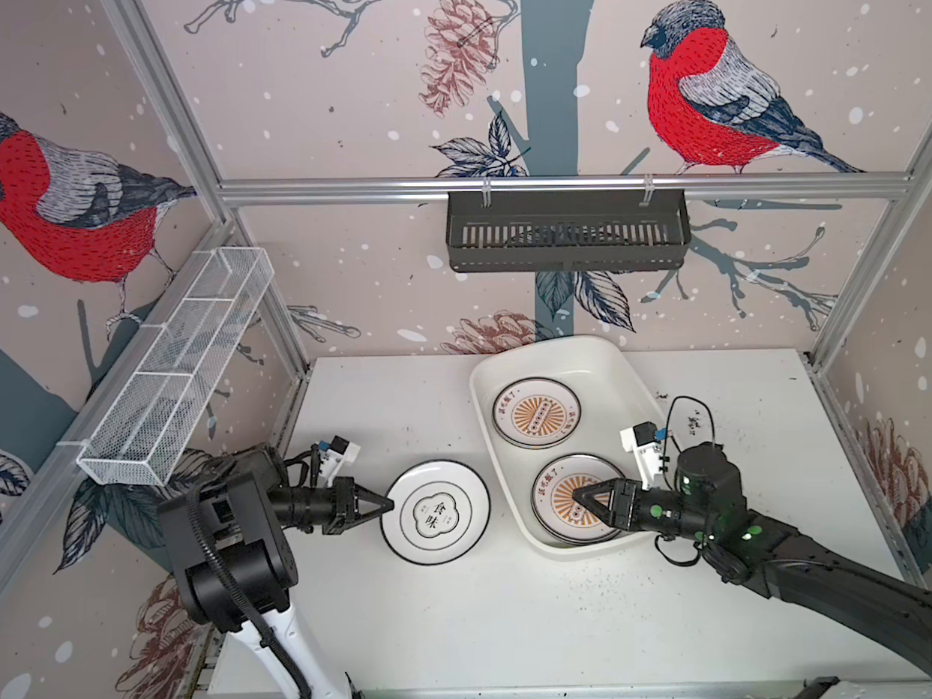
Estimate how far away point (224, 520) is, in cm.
56.6
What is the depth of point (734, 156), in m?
0.939
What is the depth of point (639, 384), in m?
1.067
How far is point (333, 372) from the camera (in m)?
1.242
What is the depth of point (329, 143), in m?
0.900
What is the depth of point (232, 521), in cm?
57.0
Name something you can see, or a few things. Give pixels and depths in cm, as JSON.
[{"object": "white wire mesh shelf", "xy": [136, 442], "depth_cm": 70.9}, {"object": "horizontal aluminium frame bar", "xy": [850, 187], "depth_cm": 94.1}]
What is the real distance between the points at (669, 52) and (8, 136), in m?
0.850
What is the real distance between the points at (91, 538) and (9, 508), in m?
0.128
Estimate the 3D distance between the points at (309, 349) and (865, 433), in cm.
121.3
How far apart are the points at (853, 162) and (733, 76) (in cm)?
27.5
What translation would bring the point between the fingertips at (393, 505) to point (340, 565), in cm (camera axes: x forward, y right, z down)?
-2.0, -8.0, 9.3
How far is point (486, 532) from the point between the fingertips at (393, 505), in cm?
16.6
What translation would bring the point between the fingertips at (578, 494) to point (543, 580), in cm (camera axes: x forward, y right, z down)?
12.4, -4.8, 16.4
